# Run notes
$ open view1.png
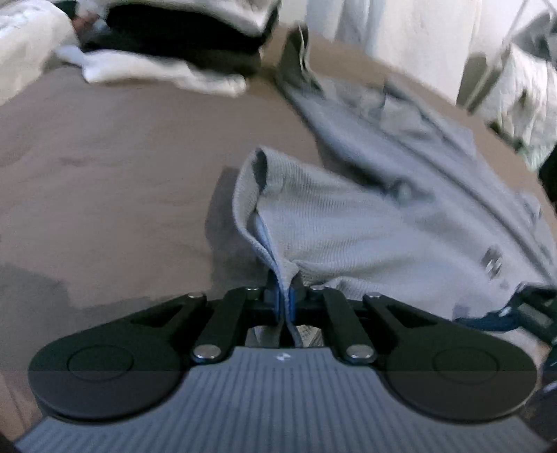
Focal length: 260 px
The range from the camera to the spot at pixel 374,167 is 240 mm.
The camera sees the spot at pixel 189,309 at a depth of 85 mm.
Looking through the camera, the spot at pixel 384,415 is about 39 mm away.
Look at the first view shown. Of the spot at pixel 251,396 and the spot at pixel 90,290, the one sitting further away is the spot at pixel 90,290.
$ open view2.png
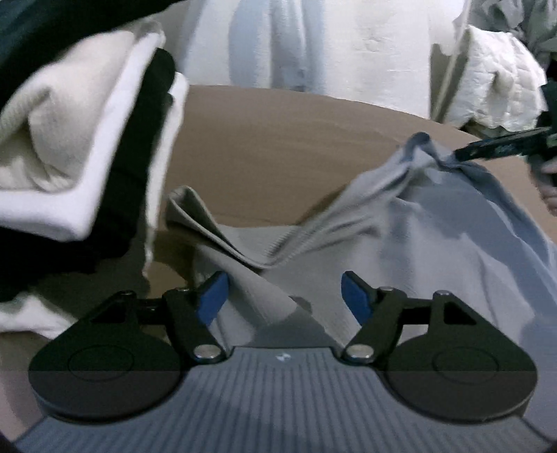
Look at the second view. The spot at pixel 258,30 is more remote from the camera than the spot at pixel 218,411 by 499 mm.
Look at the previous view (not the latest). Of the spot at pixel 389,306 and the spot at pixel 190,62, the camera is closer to the spot at pixel 389,306.
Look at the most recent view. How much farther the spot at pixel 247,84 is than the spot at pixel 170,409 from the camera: 609 mm.
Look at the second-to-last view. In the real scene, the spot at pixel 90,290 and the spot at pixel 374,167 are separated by 263 mm, point to point.
